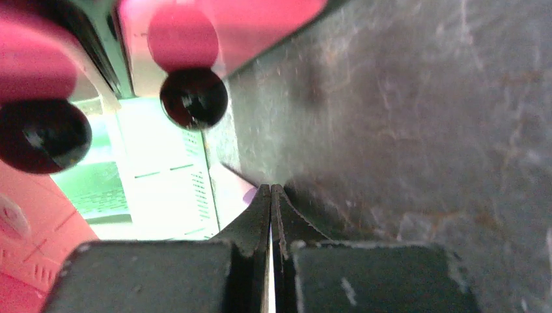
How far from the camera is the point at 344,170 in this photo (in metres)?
0.10

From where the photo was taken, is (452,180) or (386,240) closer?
(452,180)

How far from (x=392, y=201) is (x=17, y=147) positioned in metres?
0.13

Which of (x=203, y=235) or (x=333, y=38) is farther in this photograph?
(x=203, y=235)

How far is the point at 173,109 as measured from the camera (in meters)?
0.13

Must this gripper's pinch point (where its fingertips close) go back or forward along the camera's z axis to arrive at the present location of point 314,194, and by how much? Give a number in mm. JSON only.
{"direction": "back", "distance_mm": 29}

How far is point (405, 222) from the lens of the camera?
79mm

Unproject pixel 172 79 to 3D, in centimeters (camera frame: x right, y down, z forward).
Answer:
(-4.4, -3.4, 12.3)

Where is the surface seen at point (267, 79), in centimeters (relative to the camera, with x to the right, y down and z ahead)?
(-0.4, -3.8, 13.7)

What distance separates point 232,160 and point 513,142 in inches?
7.37

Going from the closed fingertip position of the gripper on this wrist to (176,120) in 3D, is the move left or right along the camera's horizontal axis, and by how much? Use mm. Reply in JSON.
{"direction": "left", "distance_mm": 44}

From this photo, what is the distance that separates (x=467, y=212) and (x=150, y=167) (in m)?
0.29

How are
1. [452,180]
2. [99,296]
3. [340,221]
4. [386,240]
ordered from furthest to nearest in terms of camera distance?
[340,221] → [386,240] → [452,180] → [99,296]

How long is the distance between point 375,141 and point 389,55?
2.4 centimetres

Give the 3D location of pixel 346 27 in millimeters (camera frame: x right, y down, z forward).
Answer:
(21, -38, 83)

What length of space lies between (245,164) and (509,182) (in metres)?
0.16

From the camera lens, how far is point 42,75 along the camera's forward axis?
9.0cm

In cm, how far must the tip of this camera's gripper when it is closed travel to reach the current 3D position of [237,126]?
6.4

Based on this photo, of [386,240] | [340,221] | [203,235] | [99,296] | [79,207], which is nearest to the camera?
[99,296]

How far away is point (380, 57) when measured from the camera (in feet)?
0.24

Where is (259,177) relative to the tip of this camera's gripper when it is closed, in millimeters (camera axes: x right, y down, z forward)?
(-8, -4, 28)

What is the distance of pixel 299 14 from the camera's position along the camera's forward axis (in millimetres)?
79

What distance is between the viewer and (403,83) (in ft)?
0.23

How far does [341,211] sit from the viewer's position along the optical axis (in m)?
0.10

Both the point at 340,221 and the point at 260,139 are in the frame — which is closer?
the point at 340,221

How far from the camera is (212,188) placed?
329 mm
